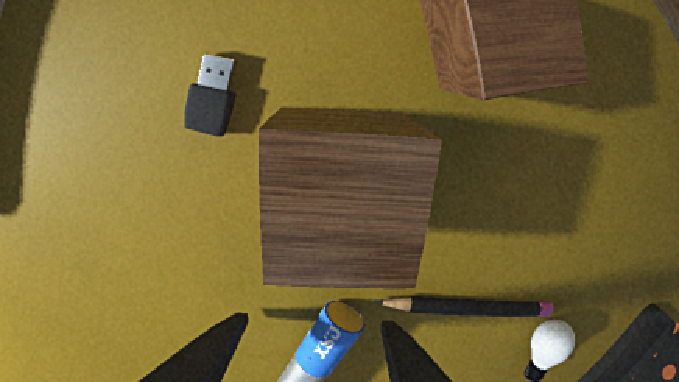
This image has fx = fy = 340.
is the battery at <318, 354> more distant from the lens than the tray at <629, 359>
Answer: No
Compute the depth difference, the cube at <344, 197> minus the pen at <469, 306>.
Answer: -6.6 centimetres
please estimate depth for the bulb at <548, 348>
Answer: 15.4 centimetres
